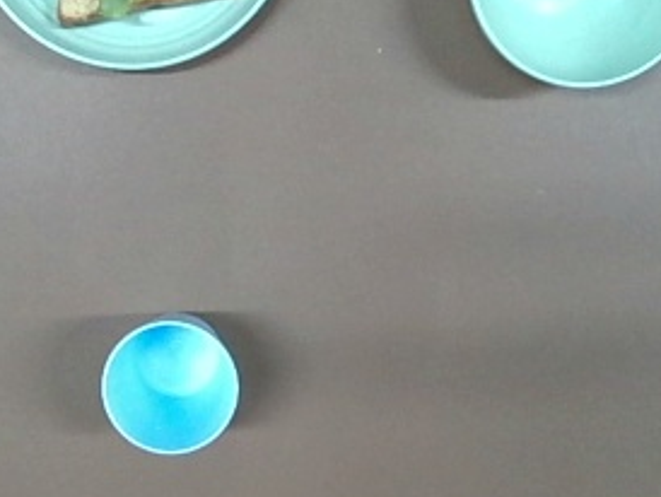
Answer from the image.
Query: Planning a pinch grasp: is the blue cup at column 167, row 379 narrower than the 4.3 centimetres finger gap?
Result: no
